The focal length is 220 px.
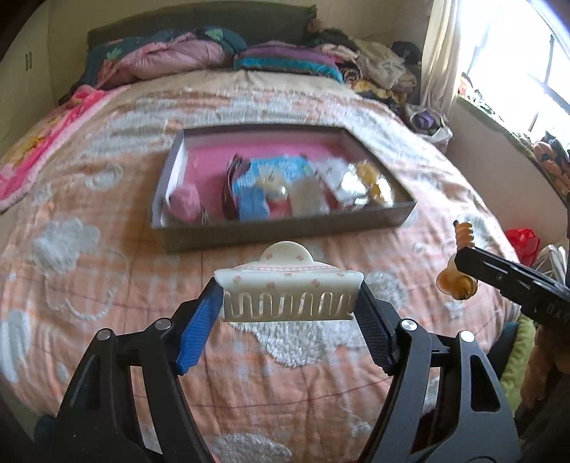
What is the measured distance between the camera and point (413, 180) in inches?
13.90

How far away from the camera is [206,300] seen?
0.087 m

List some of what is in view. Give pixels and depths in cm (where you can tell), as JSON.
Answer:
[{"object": "orange bedspread", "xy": [107, 285], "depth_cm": 15.8}, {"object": "open box", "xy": [285, 237]}, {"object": "window", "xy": [517, 71]}]

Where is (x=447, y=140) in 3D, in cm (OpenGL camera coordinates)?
(114.3, 60.6, -114.1)

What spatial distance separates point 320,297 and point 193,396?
13.2 cm

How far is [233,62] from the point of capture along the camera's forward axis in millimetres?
906

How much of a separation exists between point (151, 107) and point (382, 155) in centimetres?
60.3

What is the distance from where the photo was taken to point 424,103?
1326 mm

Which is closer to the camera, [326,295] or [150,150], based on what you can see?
[326,295]

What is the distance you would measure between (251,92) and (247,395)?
724mm

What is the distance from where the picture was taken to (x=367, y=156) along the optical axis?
33.5cm

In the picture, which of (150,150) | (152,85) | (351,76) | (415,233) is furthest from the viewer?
(351,76)

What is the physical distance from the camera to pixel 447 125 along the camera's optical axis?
4.063ft

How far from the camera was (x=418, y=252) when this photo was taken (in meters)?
0.243

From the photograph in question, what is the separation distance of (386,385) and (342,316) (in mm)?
119

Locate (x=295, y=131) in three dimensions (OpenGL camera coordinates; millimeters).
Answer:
(20, 172, -371)

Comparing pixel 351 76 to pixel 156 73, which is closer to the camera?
pixel 156 73

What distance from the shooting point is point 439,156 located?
487 mm
